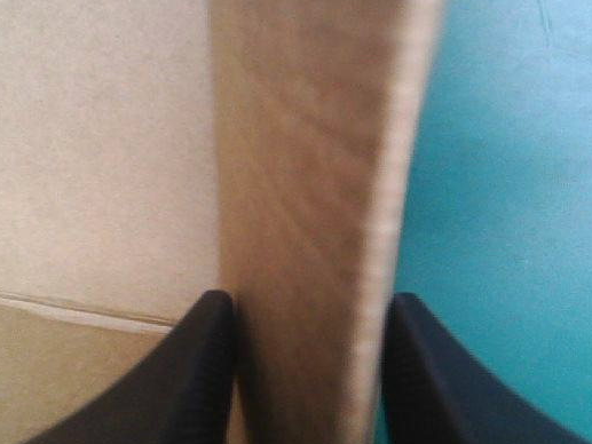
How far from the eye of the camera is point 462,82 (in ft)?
0.477

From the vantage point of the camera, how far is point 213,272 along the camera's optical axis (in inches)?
6.58

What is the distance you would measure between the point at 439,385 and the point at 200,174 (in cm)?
9.3

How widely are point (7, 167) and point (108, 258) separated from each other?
3.9 cm

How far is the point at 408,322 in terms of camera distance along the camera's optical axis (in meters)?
0.104

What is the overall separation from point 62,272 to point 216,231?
52mm

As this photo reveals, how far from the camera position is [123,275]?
17.3 centimetres

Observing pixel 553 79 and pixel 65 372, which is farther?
pixel 65 372

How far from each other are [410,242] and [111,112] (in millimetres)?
91

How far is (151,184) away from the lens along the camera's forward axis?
0.159 meters

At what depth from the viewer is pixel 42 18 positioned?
14.6 centimetres

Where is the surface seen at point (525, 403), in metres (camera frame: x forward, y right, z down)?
(0.081, 0.032, 0.025)

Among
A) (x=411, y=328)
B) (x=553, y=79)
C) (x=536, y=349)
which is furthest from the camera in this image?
(x=536, y=349)

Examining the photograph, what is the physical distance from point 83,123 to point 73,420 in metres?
0.101

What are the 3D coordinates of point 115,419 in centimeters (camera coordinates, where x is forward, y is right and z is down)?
(7.5, -2.3, 2.5)

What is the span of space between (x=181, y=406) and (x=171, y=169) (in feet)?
0.293

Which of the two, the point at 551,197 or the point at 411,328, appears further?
the point at 551,197

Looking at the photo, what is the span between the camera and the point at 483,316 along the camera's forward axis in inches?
6.63

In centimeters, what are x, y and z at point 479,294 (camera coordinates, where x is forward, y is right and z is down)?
(16.6, 5.3, 2.1)

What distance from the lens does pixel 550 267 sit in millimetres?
159

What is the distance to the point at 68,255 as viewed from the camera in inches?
6.82

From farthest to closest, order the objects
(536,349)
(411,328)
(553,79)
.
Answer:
1. (536,349)
2. (553,79)
3. (411,328)

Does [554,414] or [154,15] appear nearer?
[154,15]
